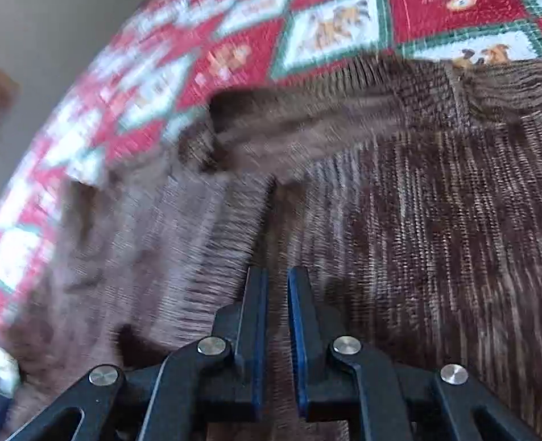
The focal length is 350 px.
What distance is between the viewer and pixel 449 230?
0.11 m

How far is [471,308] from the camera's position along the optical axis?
3.69 inches

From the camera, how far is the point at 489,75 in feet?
0.42

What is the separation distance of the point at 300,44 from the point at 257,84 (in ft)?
0.15

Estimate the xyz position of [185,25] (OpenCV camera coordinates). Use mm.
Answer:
(-129, -288, 451)

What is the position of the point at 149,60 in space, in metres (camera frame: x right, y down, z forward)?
(-0.168, -0.217, 0.422)

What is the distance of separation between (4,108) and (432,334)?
1.62 m

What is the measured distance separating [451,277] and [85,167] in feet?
1.21

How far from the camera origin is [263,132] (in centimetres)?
19.8

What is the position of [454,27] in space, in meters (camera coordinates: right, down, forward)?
(0.111, -0.113, 0.165)

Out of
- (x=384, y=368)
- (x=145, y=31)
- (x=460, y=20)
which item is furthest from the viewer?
(x=145, y=31)

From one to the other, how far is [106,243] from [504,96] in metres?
0.24

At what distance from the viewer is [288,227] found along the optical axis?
14.7 centimetres

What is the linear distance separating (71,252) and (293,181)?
17.9 cm

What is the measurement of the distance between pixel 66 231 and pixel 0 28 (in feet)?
5.25

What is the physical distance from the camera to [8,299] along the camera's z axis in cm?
30.8

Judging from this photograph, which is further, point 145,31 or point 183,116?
point 145,31

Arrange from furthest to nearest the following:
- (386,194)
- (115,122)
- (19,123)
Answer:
(19,123), (115,122), (386,194)

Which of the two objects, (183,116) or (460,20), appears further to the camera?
(183,116)

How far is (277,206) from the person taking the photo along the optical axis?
15.5 cm

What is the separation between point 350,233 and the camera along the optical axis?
131 millimetres

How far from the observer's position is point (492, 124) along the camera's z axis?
117 mm

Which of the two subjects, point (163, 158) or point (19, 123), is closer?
point (163, 158)
